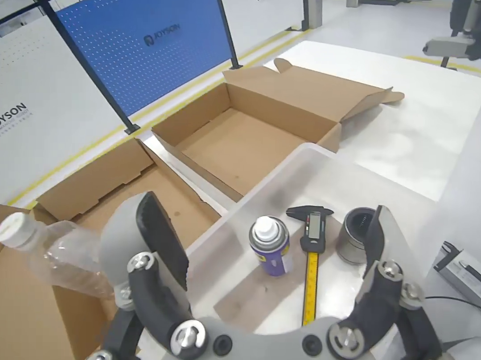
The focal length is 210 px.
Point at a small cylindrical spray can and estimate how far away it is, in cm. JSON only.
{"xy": [270, 246], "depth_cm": 21.7}
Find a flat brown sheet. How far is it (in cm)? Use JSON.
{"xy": [253, 301], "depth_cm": 27.8}
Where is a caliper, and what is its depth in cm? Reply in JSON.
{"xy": [310, 258], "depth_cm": 29.1}
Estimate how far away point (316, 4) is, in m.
2.795
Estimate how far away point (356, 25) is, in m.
2.838
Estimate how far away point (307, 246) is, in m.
0.296
